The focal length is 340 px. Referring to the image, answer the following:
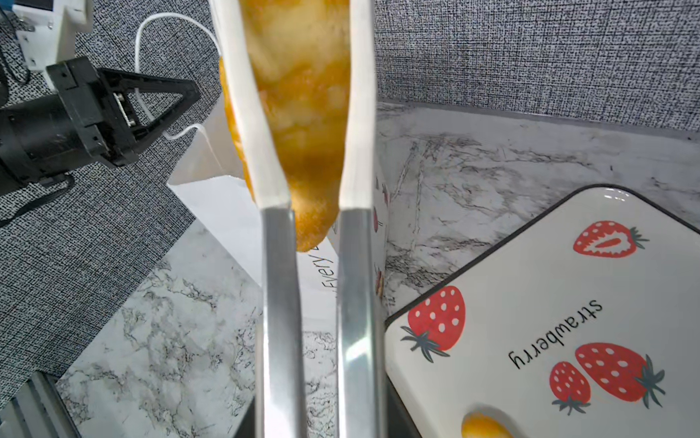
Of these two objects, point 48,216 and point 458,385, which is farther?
point 48,216

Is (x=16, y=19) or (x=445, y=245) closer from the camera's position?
(x=16, y=19)

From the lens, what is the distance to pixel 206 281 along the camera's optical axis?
546mm

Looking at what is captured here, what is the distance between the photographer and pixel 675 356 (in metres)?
0.328

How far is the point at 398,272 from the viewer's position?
456 mm

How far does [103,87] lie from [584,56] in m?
0.580

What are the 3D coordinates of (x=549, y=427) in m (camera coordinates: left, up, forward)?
(-0.181, -0.177, 0.322)

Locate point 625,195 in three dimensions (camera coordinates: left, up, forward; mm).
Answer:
(-320, 26, 414)

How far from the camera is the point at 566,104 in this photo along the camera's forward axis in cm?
53.8

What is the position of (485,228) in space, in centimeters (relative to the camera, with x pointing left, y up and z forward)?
(-17.7, -1.1, 45.8)

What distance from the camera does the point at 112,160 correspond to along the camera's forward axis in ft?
0.911

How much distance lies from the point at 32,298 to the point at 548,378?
732 millimetres

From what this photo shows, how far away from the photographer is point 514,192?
0.477 m

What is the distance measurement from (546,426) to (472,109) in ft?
1.525

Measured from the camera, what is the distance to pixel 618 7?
0.428 m

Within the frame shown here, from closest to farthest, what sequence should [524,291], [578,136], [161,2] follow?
[524,291] → [578,136] → [161,2]

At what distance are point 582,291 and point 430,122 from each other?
1.126 feet

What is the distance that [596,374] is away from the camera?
0.336 metres

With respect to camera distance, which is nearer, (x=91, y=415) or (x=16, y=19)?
(x=16, y=19)

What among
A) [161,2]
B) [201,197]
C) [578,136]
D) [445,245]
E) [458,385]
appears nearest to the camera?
[201,197]

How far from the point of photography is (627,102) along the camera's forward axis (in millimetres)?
493

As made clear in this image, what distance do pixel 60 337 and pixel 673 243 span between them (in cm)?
89.0

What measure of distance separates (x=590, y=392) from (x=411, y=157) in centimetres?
36.7
